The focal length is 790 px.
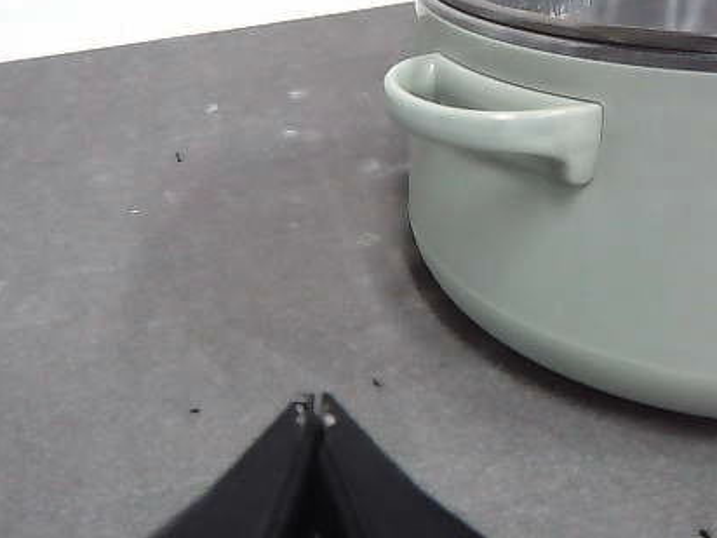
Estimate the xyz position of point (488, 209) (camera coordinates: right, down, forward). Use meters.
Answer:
(0.043, -0.020, 0.267)

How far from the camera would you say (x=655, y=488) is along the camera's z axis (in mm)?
265

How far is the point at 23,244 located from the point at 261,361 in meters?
0.178

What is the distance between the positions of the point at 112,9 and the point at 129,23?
2.0 centimetres

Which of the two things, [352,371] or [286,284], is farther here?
[286,284]

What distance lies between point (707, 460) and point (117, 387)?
0.728ft

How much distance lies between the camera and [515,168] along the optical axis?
248mm

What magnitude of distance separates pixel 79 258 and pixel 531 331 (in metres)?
0.245

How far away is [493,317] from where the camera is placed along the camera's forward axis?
0.961 feet

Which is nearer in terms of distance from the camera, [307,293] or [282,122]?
[307,293]

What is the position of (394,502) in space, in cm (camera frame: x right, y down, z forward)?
(0.4, 2.7, 9.3)

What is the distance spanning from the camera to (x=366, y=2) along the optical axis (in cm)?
78.6

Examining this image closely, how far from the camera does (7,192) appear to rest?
0.479 metres

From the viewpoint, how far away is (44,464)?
289mm

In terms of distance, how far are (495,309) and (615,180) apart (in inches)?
2.97

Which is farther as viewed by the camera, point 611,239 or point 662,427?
point 662,427

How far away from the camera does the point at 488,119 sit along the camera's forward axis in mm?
223

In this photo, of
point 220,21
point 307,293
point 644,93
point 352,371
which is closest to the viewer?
point 644,93

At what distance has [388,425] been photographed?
0.971 ft

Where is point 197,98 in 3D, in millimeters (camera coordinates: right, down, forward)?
(-122, -130, 592)

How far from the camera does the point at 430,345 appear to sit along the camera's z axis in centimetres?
33.2

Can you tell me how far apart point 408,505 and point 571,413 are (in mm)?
217

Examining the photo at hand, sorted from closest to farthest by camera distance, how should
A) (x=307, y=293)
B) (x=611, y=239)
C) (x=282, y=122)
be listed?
(x=611, y=239), (x=307, y=293), (x=282, y=122)
